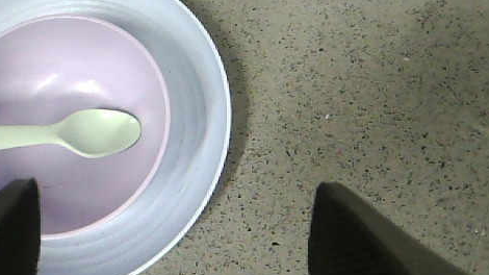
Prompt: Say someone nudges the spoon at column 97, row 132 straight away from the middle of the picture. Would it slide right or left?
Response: Left

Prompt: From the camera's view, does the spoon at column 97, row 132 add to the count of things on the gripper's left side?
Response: Yes

